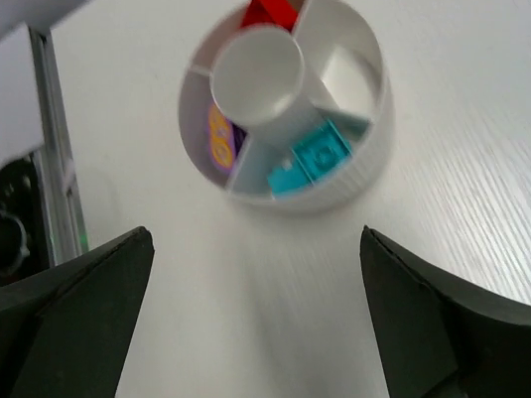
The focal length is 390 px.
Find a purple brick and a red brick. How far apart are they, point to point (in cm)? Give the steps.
Purple brick: at (221, 138), depth ≈ 27.0 cm
Red brick: at (268, 7), depth ≈ 25.5 cm
Difference in the image plane ≈ 9.1 cm
Depth difference = 27.0 - 25.5 = 1.5 cm
Total distance = √(difference in the image plane² + depth difference²) = √(9.1² + 1.5²) = 9.2 cm
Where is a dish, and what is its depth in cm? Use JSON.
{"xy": [355, 179], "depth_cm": 26.2}
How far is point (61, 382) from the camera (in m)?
0.085
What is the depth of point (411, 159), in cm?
30.7
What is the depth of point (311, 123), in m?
0.253
